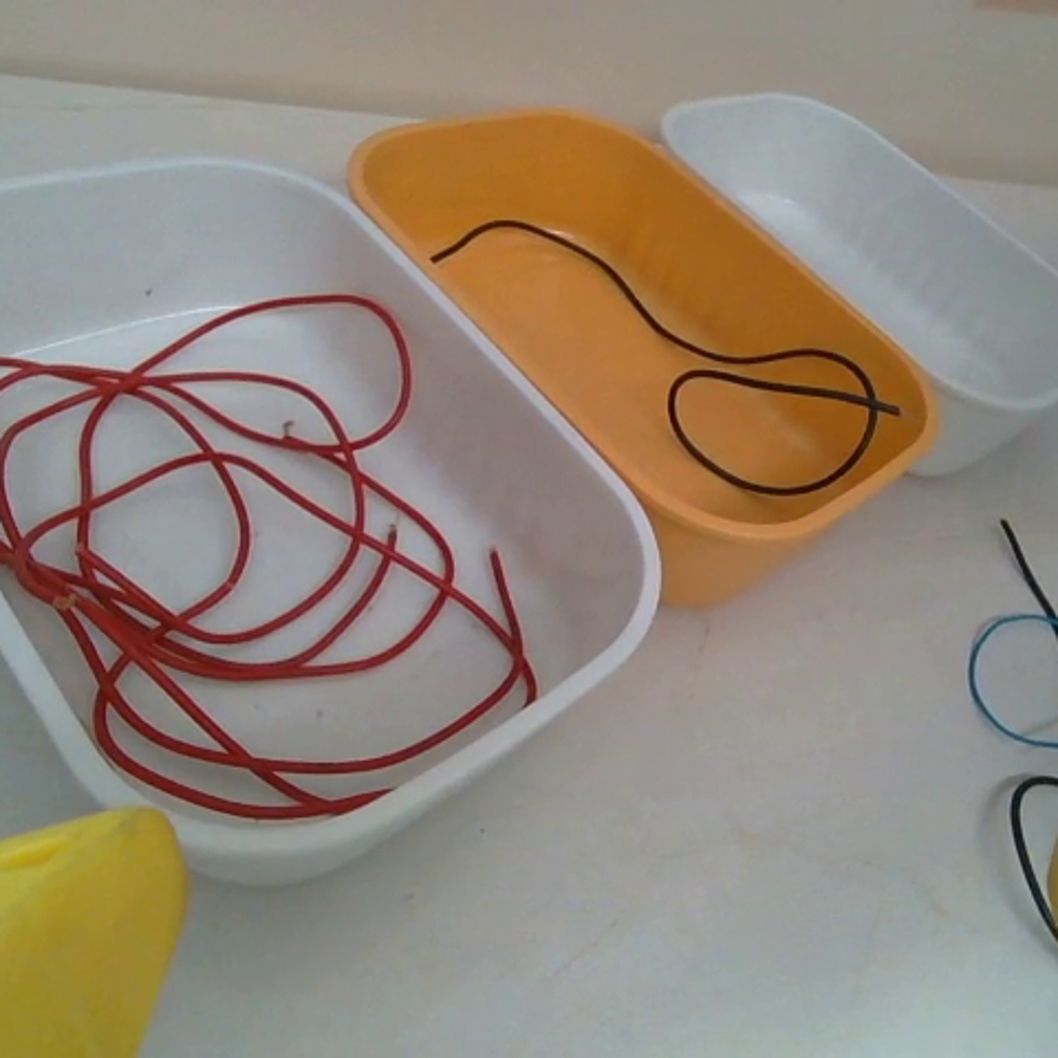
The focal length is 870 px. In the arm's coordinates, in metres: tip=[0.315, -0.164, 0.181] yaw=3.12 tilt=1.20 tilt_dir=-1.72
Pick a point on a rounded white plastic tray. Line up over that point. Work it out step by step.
Rounded white plastic tray: pixel (73, 265)
Going straight down, the gripper lands: below the picture
Offset right in the picture ~ -0.160 m
Offset up in the picture ~ 0.236 m
Picture right, in the arm's axes = (cos(yaw), sin(yaw)) = (cos(3.12), sin(3.12)) = (-1.000, 0.022)
Picture up, in the arm's axes = (-sin(yaw), cos(yaw)) = (-0.022, -1.000)
Move = offset right * picture right + offset up * picture up = -0.160 * (-1.000, 0.022) + 0.236 * (-0.022, -1.000) = (0.155, -0.240) m
Target = tip + move = (0.315, -0.164) + (0.155, -0.240) = (0.470, -0.404) m
Length of the move = sqrt(0.155**2 + (-0.240)**2) = 0.286 m
Lined up before the move (within 0.02 m)? 0.286 >= 0.02, so no
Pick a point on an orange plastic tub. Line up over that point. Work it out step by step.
Orange plastic tub: pixel (567, 175)
Going straight down, the gripper lands: below the picture
Offset right in the picture ~ 0.014 m
Offset up in the picture ~ 0.381 m
Picture right, in the arm's axes = (cos(yaw), sin(yaw)) = (cos(3.12), sin(3.12)) = (-1.000, 0.022)
Picture up, in the arm's axes = (-sin(yaw), cos(yaw)) = (-0.022, -1.000)
Move = offset right * picture right + offset up * picture up = 0.014 * (-1.000, 0.022) + 0.381 * (-0.022, -1.000) = (-0.022, -0.381) m
Target = tip + move = (0.315, -0.164) + (-0.022, -0.381) = (0.293, -0.545) m
Length of the move = sqrt((-0.022)**2 + (-0.381)**2) = 0.382 m
Lined up before the move (within 0.02 m)? 0.382 >= 0.02, so no
